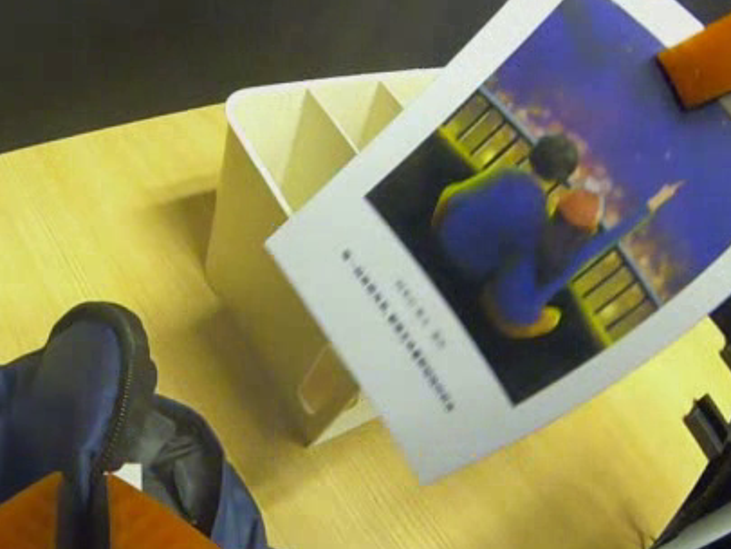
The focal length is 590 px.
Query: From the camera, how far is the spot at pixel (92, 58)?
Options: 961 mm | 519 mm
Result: 519 mm
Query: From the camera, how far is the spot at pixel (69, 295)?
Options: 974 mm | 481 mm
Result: 481 mm
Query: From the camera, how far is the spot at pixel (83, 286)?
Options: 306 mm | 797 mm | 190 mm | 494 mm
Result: 494 mm
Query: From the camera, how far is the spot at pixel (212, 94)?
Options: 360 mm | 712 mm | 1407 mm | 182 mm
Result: 712 mm
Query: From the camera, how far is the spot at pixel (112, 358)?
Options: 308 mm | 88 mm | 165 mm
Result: 165 mm
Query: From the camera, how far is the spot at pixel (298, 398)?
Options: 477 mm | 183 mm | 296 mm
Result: 477 mm
